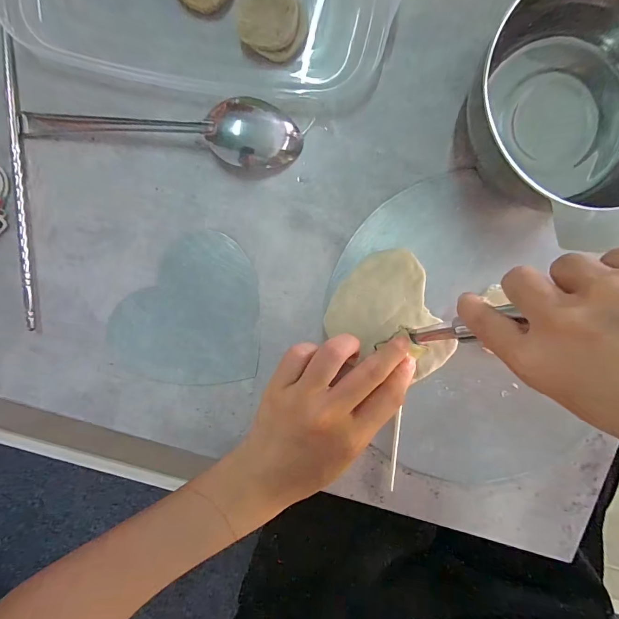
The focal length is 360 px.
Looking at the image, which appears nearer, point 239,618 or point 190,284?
point 190,284

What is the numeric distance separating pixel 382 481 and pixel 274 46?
11.53 inches

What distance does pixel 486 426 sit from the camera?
252 millimetres

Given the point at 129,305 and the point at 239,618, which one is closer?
the point at 129,305

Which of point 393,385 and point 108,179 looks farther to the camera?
point 108,179

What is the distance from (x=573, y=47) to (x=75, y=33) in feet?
1.006

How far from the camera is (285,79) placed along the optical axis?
0.235 meters

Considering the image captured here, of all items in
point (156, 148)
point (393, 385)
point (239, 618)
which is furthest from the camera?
point (239, 618)

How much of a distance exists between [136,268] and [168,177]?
64mm

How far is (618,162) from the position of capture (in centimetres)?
23.0

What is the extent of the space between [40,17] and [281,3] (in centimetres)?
15.1

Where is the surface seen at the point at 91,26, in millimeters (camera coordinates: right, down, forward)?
(-138, -178, 231)

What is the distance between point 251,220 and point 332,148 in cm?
7.0

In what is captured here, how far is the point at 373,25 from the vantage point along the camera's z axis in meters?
0.230

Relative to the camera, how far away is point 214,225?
240 mm

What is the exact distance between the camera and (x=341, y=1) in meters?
0.229

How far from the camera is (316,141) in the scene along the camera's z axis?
0.239 meters

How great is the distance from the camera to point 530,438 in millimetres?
252

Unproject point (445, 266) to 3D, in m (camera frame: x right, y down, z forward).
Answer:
(0.091, -0.028, 0.245)

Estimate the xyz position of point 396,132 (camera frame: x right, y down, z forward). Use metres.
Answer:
(0.056, -0.114, 0.239)

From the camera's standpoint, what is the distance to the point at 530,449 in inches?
9.95

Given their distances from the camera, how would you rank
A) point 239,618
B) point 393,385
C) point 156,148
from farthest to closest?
point 239,618
point 156,148
point 393,385
